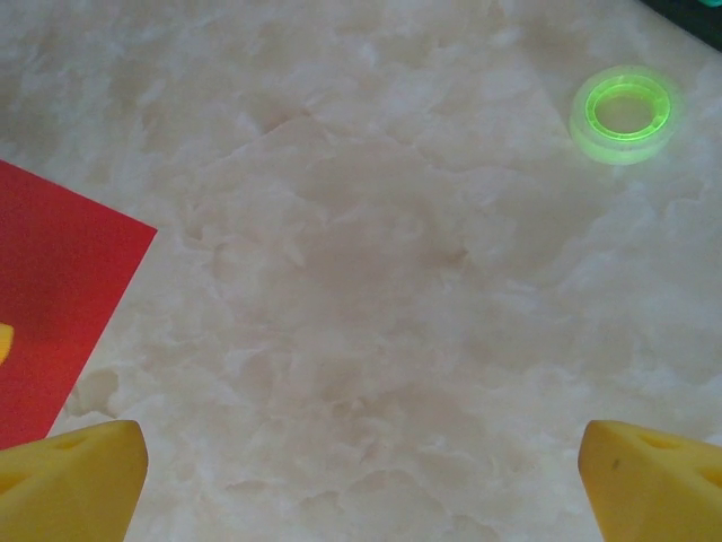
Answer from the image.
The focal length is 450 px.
sheet in frame: Yes
the surface at (234, 107) → the surface at (648, 374) length: 27 cm
